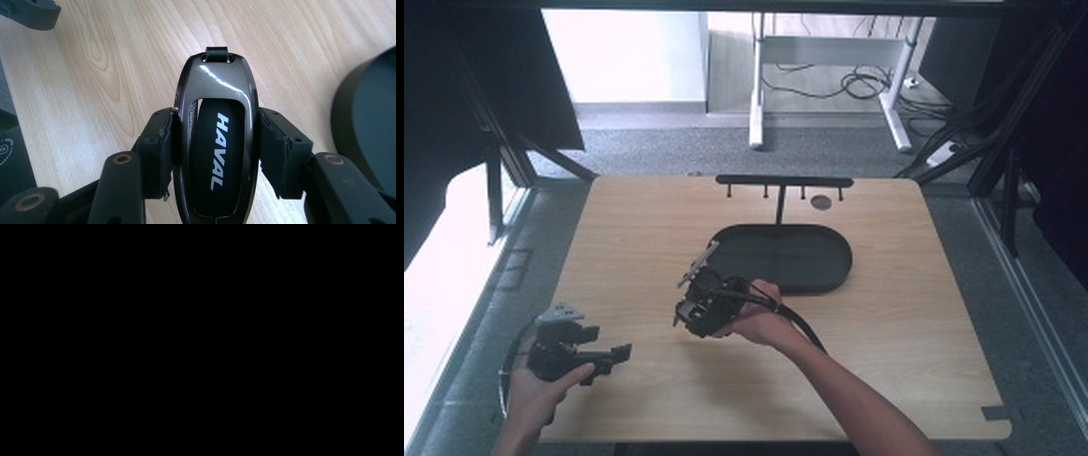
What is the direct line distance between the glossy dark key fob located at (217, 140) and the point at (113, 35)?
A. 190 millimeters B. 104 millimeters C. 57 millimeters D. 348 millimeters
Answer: A
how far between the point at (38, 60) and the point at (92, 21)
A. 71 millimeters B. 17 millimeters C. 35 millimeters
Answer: A
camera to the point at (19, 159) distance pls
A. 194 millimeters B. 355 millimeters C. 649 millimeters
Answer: A
